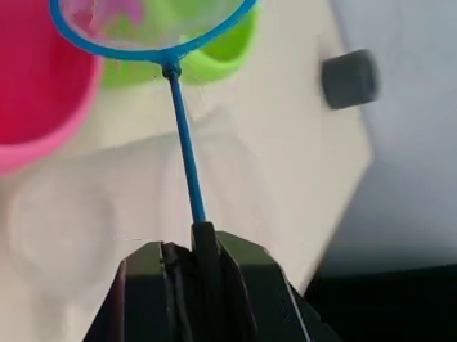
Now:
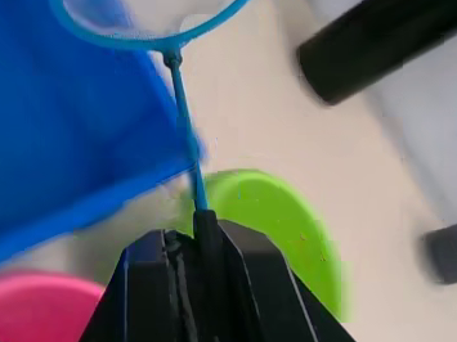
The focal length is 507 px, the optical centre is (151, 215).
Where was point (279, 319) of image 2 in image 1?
on the gripper
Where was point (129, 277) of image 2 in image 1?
on the gripper
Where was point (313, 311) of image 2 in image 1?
on the gripper
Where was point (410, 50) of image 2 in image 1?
out of view
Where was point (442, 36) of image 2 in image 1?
out of view
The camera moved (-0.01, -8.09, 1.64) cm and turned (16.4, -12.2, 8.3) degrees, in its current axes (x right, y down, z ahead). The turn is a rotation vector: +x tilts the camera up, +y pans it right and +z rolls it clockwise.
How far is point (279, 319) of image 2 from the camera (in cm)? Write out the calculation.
In image 1: it moves with the camera, so can't triangulate
Depth by eye ≈ 6.3 cm
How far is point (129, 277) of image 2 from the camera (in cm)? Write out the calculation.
In image 1: it moves with the camera, so can't triangulate
Depth by eye ≈ 7.1 cm
